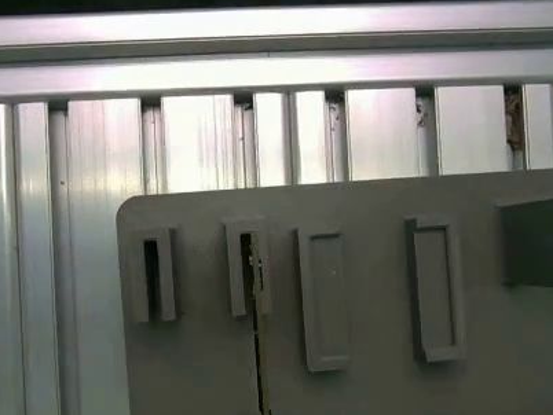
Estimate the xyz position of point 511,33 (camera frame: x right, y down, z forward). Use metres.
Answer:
(0.104, -0.077, 0.253)

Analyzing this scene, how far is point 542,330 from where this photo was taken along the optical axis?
23.6 cm

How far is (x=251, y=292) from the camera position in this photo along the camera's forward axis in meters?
0.217

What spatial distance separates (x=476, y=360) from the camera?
231 millimetres

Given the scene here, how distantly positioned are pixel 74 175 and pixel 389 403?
0.164 m

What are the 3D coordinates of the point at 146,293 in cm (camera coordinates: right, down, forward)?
(-4.9, 3.3, 20.2)

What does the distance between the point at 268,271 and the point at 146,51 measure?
0.110m

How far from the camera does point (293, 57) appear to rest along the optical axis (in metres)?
0.243

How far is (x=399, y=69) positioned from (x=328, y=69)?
0.104 feet

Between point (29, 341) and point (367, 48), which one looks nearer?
point (29, 341)

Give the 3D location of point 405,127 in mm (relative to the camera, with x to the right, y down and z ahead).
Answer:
(56, -35, 244)

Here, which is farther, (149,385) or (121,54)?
(121,54)

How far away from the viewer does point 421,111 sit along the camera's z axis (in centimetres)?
25.2

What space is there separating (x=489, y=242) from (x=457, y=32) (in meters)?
0.094

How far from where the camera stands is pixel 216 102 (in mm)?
237

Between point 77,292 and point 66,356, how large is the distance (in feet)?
0.093

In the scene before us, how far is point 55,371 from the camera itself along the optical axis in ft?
0.725

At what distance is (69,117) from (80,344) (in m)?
0.097

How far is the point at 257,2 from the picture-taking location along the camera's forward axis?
110.9 cm

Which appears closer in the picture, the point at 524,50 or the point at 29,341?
the point at 29,341

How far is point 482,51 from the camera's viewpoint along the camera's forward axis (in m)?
0.251
